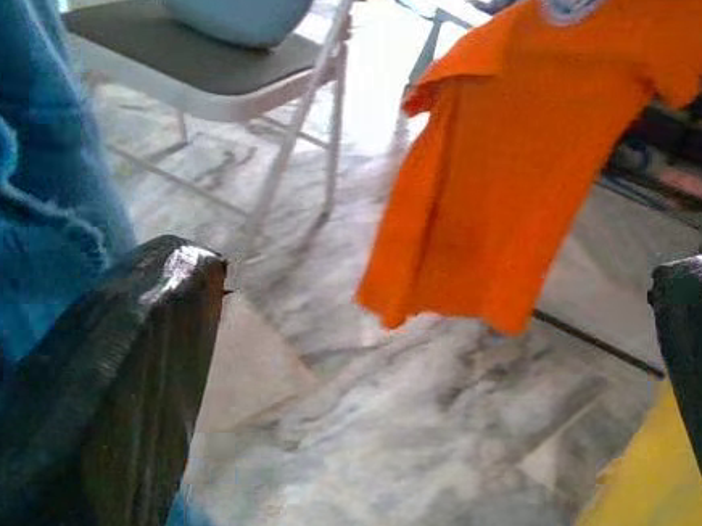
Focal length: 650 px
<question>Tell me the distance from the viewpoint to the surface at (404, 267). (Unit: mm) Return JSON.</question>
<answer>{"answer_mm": 779}</answer>
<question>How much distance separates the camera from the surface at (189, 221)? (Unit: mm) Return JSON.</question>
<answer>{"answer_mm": 1286}</answer>
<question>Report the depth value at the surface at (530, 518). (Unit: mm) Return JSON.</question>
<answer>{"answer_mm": 938}</answer>
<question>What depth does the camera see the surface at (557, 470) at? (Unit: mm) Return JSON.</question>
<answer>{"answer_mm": 1009}</answer>
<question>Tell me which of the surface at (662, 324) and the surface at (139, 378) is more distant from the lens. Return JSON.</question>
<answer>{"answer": "surface at (662, 324)"}</answer>
